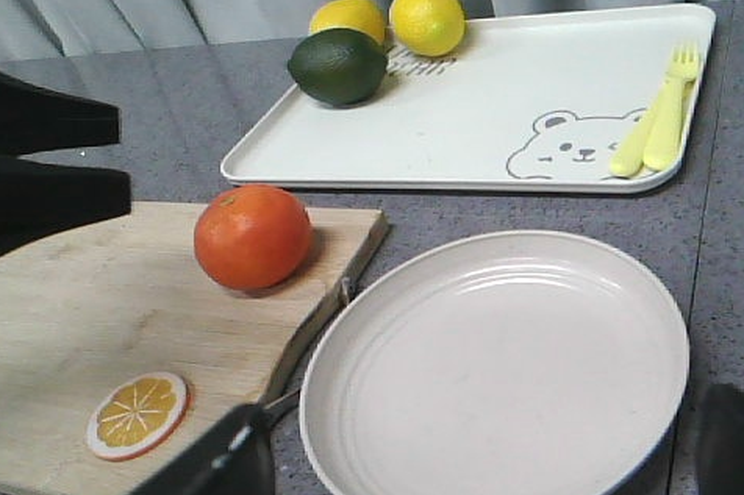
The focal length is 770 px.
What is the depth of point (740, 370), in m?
0.38
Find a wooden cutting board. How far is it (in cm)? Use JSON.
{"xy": [102, 305], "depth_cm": 51.8}
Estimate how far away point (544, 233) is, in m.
0.45
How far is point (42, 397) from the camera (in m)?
0.46
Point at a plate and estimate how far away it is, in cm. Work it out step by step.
Location: (499, 380)
Opposite edges: (314, 466), (675, 306)
Span in the image = √((675 - 314)² + (466 - 306)²) = 395 px
Physical span ≈ 19.0 cm
Distance from the camera = focal length · physical span / span in the image = 770 · 19.0 / 395 = 37.0 cm
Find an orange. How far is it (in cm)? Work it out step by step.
Location: (255, 228)
Opposite edges: (194, 237), (311, 237)
Span in the image = 311 - 194 = 117 px
Physical span ≈ 7.0 cm
Distance from the camera = focal length · physical span / span in the image = 770 · 7.0 / 117 = 46.1 cm
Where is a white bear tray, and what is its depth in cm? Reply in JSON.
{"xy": [530, 110], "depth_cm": 61.5}
